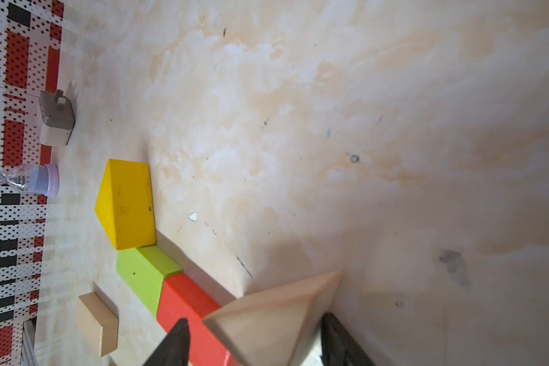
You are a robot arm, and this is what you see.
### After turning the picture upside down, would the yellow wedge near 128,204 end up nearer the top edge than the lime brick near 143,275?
no

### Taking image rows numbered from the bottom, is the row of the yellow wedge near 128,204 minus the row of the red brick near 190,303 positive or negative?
positive

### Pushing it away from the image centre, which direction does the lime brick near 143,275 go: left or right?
left

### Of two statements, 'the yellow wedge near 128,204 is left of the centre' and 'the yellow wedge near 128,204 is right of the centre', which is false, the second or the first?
the second

